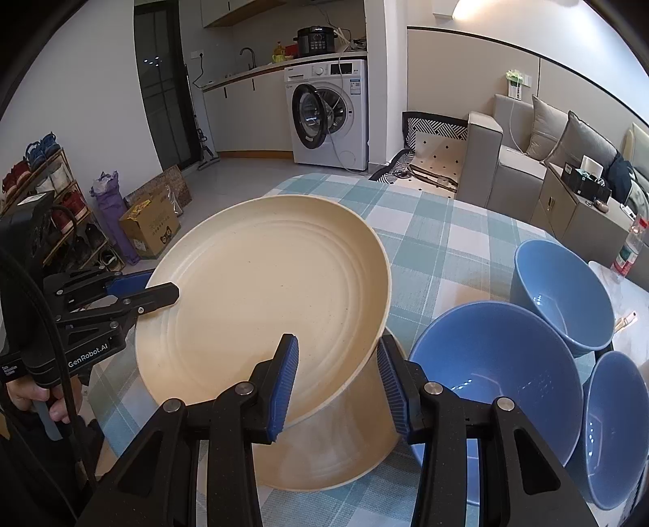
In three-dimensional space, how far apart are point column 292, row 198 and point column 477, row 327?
About 20.0 cm apart.

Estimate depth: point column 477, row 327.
Its depth is about 19.2 cm.

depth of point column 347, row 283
It's roughly 16.9 cm from the lens.

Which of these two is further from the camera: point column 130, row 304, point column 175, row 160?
Farther: point column 175, row 160

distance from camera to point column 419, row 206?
45.7 cm.

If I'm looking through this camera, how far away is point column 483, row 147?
Its depth is about 95.6 cm.

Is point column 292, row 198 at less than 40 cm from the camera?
Yes

